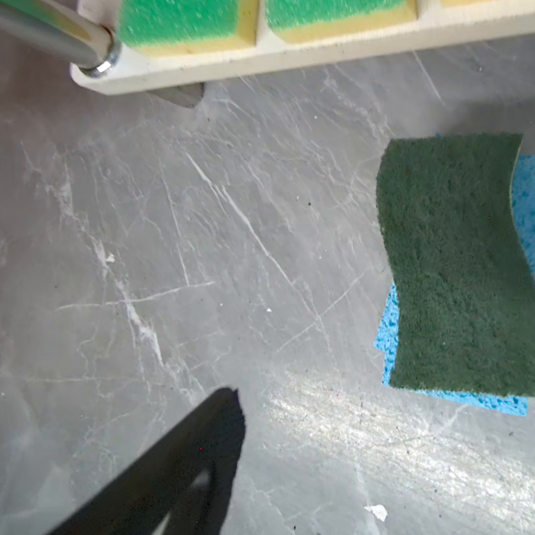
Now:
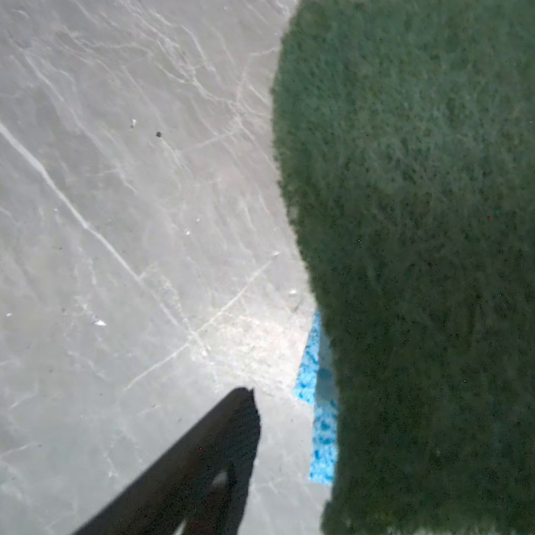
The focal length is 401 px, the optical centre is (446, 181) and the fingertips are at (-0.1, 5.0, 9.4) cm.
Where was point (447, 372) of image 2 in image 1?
[447, 302]
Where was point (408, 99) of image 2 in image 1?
[432, 180]
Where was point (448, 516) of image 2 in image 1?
[448, 376]
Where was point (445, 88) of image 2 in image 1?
[447, 175]
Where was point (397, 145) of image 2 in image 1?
[427, 199]
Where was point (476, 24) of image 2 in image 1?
[459, 149]
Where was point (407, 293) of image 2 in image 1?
[430, 265]
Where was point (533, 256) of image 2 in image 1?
[485, 247]
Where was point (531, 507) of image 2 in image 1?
[488, 372]
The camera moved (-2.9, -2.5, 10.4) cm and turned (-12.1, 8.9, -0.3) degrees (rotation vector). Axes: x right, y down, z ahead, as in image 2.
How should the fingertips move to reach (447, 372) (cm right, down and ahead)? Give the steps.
Match in image 1: (447, 302)
Lens distortion: small
With the camera's turn undone = (447, 302) rotated by (12.1, -8.9, 0.3) degrees = (385, 214)
Shift in y = 214 - 372 = -158 px
Pixels from centre = 214 - 181 = 33 px
Depth = (focal length * move down - pixels from centre * move ahead) / shift = (401 * (-2.5) - 33 * 10.4) / (-158) = (-1002.5 - 343.2) / (-158) = -1345.7 / (-158) = 8.5 cm
Right of the camera ≈ 0.0 cm
Down from the camera ≈ 3.8 cm
From the fingertips = (right, down, depth) - fingertips = (0.0, 3.8, 8.5) - (-0.1, 5.0, 9.4) = (0.1, -1.2, -0.9) cm
If I closed now, would that point be between the fingertips? maybe
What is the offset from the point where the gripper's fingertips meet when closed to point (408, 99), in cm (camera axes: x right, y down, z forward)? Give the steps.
Match in image 1: (432, 180)
Lens distortion: small
With the camera's turn undone = (432, 180) rotated by (12.1, -8.9, 0.3) degrees = (368, 93)
Shift in x = 368 - 408 = -40 px
Pixels from centre = 368 - 446 = -78 px
Depth = (focal length * move right - pixels from centre * move ahead) / shift = (401 * (-2.9) - (-78) * 10.4) / (-40) = (-1162.9 - (-811.2)) / (-40) = -351.7 / (-40) = 8.8 cm
Right of the camera = (x - centre x) * depth / focal length = (408 - 446) * 8.8 / 401 = -0.8 cm
Down from the camera = (y - centre y) * depth / focal length = (99 - 181) * 8.8 / 401 = -1.8 cm
From the fingertips = (right, down, depth) - fingertips = (-0.8, -1.8, 8.8) - (-0.1, 5.0, 9.4) = (-0.7, -6.8, -0.6) cm
If I closed now, would that point be between the fingertips? no
